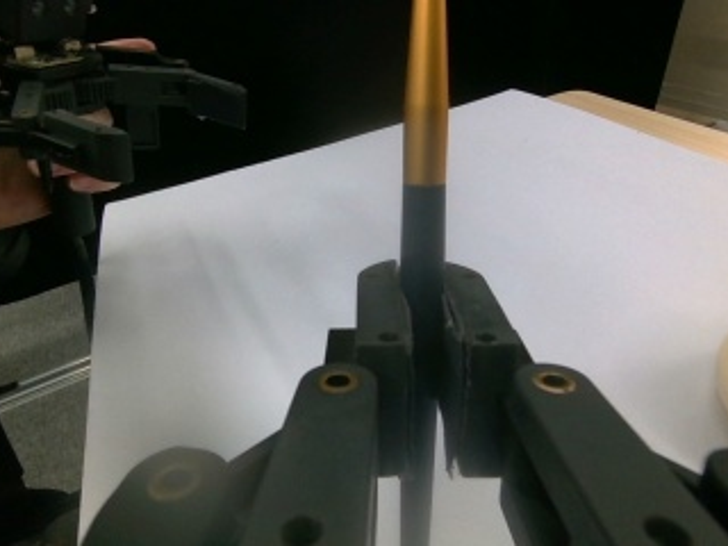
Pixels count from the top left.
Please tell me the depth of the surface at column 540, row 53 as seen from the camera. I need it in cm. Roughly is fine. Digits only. 102
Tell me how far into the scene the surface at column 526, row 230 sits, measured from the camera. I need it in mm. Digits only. 361
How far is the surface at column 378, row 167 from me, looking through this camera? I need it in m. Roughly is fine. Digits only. 0.49
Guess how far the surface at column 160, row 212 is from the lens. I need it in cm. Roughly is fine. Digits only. 47
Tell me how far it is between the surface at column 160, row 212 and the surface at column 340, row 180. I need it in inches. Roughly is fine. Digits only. 7
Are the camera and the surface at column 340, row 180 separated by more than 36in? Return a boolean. False
